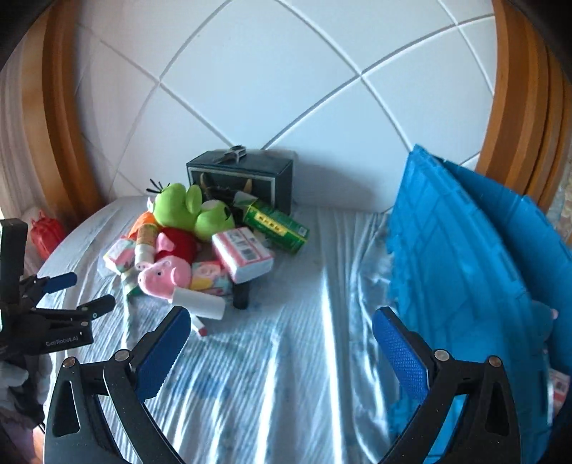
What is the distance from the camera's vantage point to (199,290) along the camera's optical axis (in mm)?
407

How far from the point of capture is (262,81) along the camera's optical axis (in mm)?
469

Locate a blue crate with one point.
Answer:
[475, 270]

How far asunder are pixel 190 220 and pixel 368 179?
0.517 m

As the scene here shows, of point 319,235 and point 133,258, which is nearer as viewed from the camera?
point 133,258

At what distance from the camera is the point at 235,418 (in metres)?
0.259

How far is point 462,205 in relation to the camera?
7.44 inches

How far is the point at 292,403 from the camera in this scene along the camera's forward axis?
0.282 meters

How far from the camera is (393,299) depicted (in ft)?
1.388

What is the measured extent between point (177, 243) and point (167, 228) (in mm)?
50

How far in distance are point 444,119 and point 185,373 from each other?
887mm

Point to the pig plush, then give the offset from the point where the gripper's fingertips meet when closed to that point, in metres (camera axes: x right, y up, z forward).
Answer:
[166, 272], offset (-0.220, -0.019, 0.249)

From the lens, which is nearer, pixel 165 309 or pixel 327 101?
pixel 165 309

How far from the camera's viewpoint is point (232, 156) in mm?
525

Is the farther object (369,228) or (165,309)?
(369,228)

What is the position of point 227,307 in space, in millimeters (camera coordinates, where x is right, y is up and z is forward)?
(-107, -129, 420)

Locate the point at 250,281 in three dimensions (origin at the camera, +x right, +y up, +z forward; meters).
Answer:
(-0.066, -0.083, 0.470)

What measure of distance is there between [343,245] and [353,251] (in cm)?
3.0

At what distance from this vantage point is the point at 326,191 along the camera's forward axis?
0.667 meters
